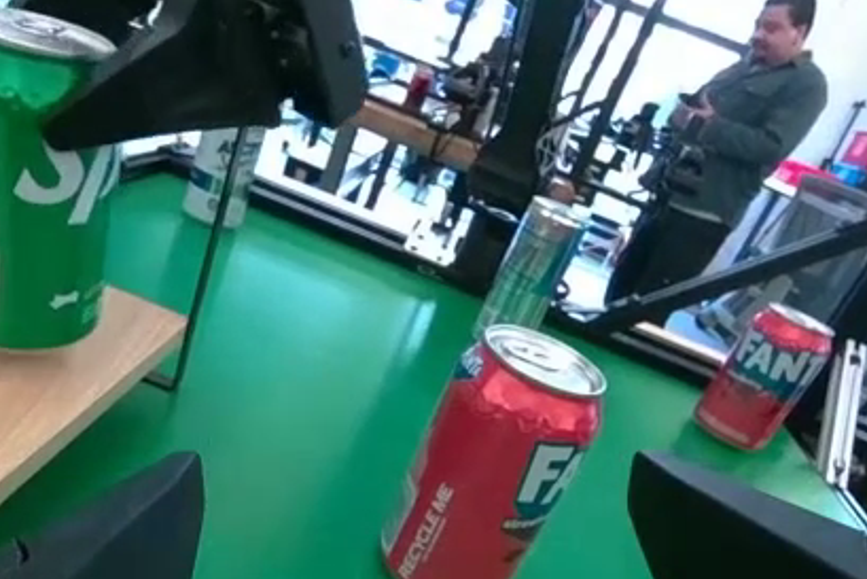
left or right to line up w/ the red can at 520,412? right
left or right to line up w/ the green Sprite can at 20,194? left
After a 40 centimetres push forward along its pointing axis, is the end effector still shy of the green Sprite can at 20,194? Nope.
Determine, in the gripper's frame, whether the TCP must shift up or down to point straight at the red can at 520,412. down
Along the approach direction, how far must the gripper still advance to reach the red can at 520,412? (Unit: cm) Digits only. 16.0
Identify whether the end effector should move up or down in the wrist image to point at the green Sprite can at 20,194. up
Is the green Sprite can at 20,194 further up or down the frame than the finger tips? Up.
